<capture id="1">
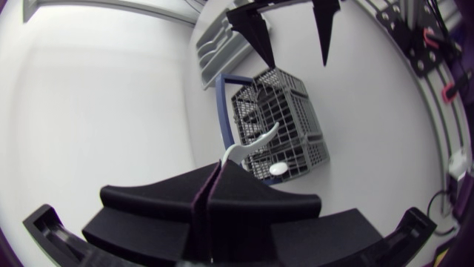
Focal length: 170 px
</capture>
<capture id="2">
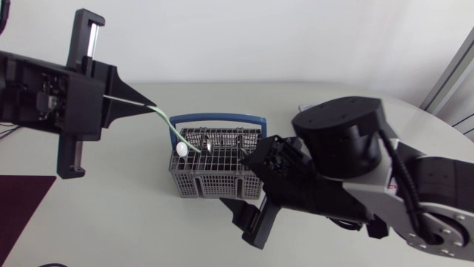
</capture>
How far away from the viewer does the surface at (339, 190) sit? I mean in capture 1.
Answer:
29 cm
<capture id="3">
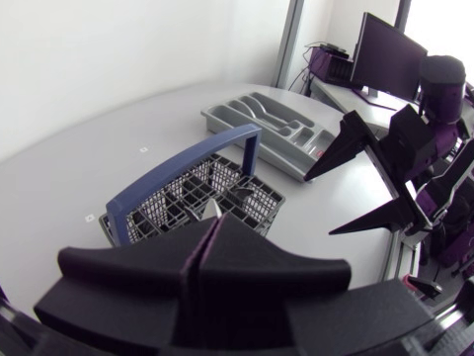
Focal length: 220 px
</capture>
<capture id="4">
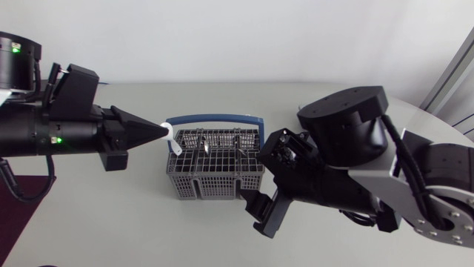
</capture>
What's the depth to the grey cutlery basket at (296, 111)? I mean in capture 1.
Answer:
29 cm
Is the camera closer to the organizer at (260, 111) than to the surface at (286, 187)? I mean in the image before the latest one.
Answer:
no
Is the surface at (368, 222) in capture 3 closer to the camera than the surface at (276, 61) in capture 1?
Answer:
yes
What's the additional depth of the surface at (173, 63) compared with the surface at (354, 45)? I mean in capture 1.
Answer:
75 cm
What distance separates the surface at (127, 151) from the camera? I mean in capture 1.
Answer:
64 cm
